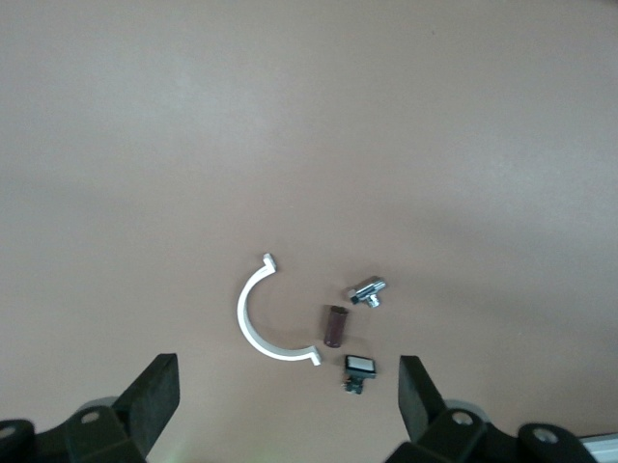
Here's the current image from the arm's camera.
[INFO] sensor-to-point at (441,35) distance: 52.4 cm
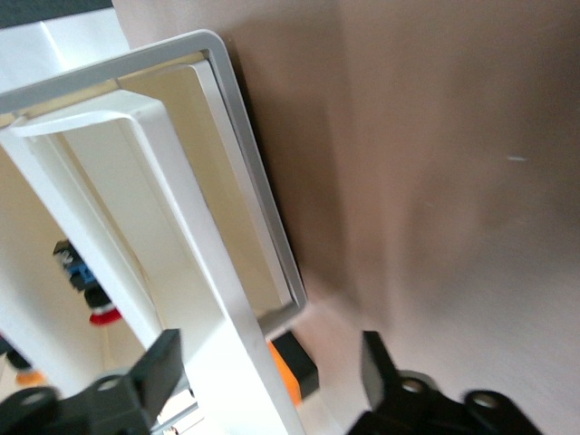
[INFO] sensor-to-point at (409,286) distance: 20.2 cm
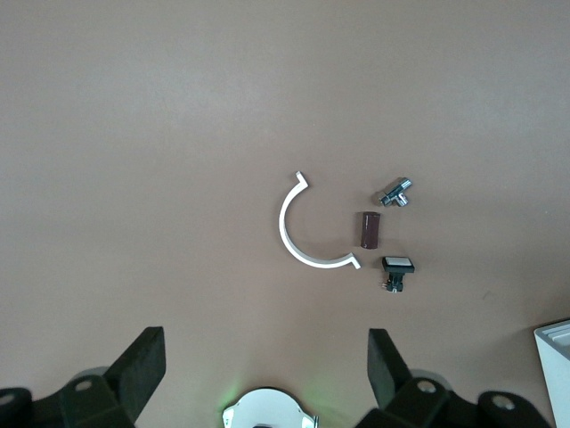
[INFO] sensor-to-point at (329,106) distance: 57.6 cm
